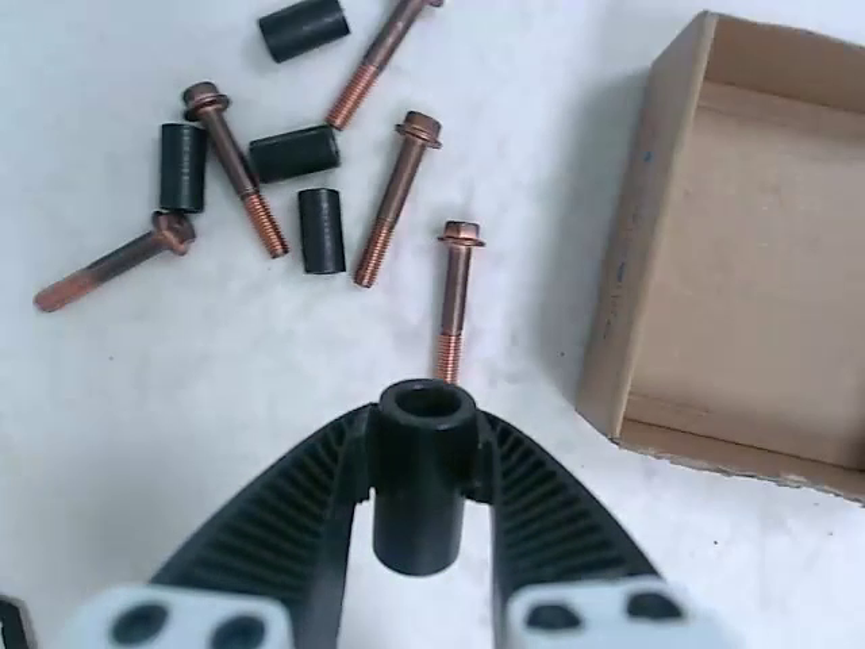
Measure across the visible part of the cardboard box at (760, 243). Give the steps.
Actual size ≈ 15.3 cm
Opposite edges: (715, 471), (804, 30)
Apparent size = √((804 − 715)² + (471 − 30)²) = 450 px
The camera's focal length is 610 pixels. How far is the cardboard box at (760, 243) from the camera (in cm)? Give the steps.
Depth = focal length × actual size / apparent size = 610 × 15.3 / 450 = 20.7 cm
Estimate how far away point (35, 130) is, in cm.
26.0
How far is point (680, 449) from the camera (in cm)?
23.0
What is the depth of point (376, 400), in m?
0.266
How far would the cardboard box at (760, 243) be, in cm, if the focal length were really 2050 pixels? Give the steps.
Depth = focal length × actual size / apparent size = 2050 × 15.3 / 450 = 69.7 cm
